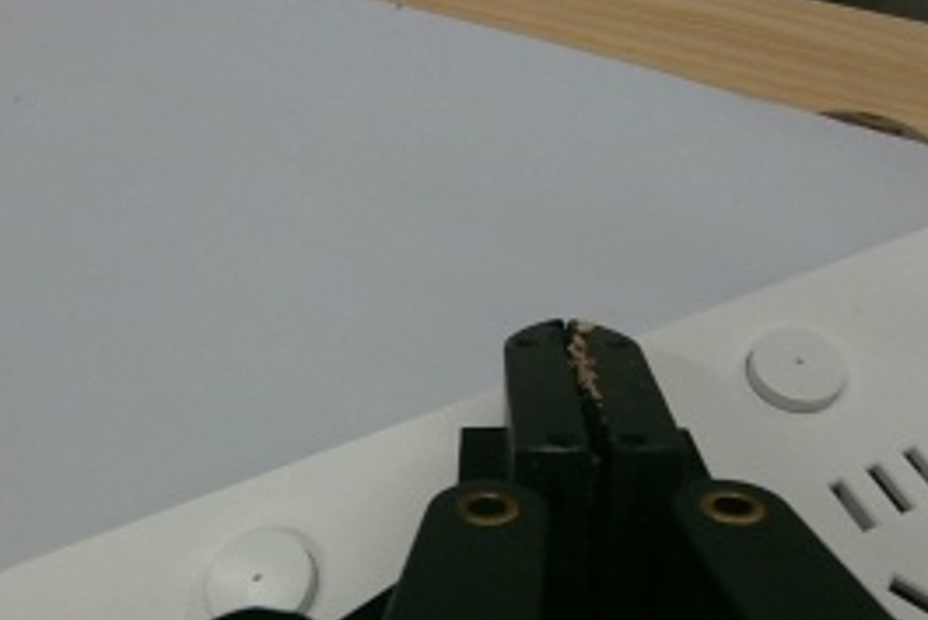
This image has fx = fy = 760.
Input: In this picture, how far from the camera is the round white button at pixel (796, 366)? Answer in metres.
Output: 0.115
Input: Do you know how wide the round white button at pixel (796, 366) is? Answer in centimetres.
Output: 1.5
